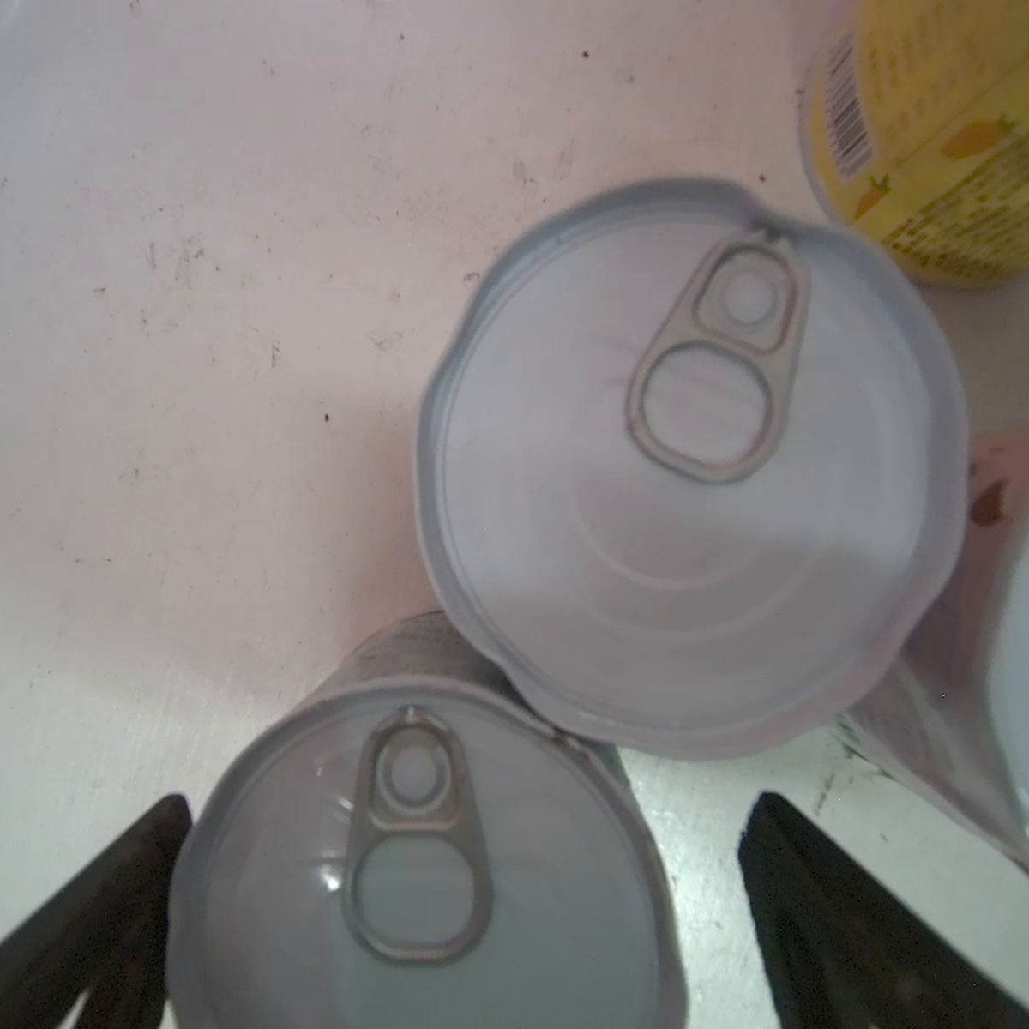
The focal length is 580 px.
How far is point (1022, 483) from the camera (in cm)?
8.2
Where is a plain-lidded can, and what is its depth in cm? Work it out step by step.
Position in the image: (690, 462)
Endpoints: (437, 370), (945, 579)
Span in pixels = √((945 − 437)² + (579 − 370)²) = 549 px
True span ≈ 7.4 cm
Depth = focal length × true span ÷ span in pixels = 580 × 7.4 ÷ 549 = 7.8 cm
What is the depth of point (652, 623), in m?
0.082
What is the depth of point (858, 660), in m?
0.080
